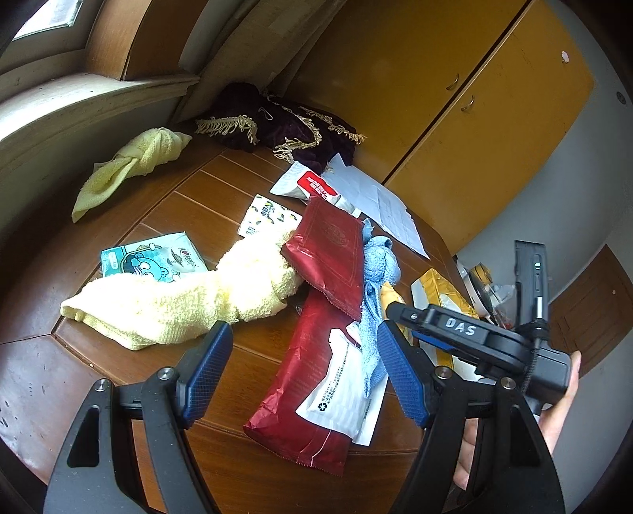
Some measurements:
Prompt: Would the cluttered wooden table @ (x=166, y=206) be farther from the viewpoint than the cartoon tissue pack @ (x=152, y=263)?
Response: Yep

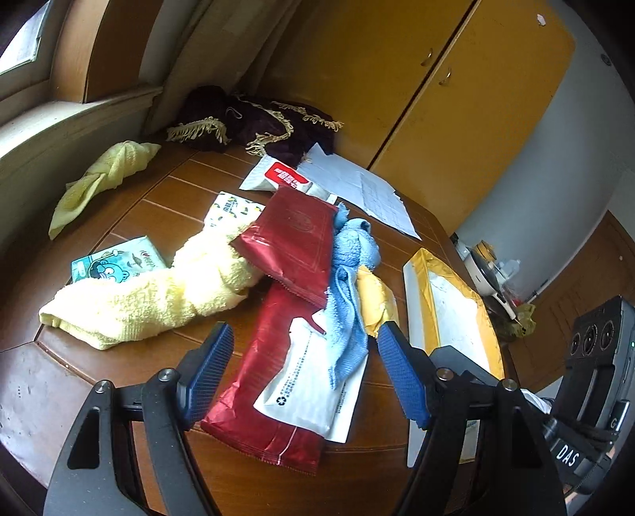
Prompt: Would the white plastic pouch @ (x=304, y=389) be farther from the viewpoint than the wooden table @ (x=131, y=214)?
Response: Nope

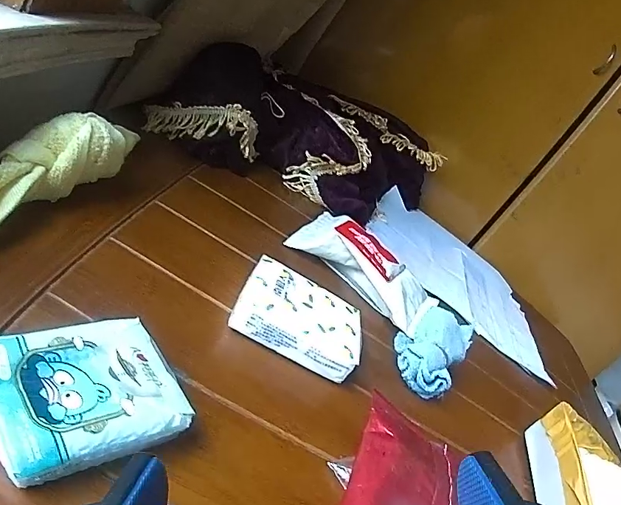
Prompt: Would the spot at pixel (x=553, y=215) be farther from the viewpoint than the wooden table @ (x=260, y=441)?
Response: Yep

